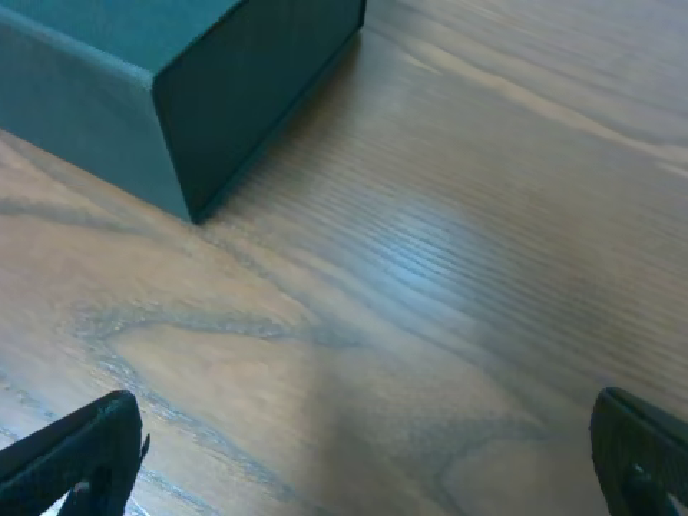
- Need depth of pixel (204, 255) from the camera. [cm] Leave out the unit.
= 20.8
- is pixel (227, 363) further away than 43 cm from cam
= No
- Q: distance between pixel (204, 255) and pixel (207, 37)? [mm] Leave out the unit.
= 90
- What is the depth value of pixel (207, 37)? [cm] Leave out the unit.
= 16.0
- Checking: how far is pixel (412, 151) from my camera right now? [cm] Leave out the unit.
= 25.2
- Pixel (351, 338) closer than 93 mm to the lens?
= No
